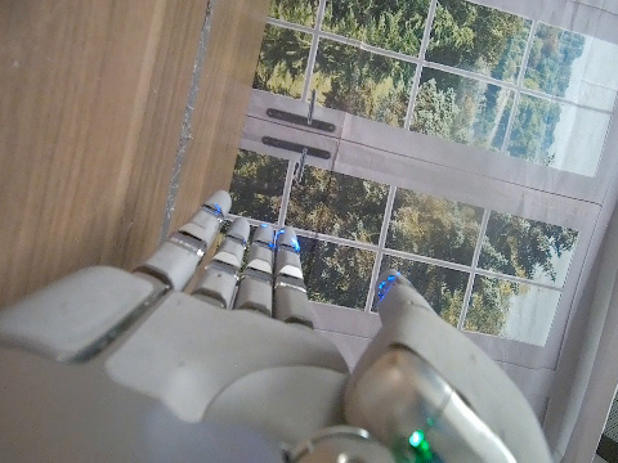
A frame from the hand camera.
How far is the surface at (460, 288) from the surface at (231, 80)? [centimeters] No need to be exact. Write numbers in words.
Fifty-three centimetres.
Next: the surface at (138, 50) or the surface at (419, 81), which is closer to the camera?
The surface at (138, 50).
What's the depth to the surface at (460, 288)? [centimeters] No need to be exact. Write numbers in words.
Fifty-eight centimetres.
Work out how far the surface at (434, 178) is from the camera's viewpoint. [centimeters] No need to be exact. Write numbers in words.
Fifty-six centimetres.
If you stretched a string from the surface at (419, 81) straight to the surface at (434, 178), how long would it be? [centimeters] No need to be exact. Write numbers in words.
Seventeen centimetres.
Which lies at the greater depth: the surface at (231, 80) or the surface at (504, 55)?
The surface at (504, 55).
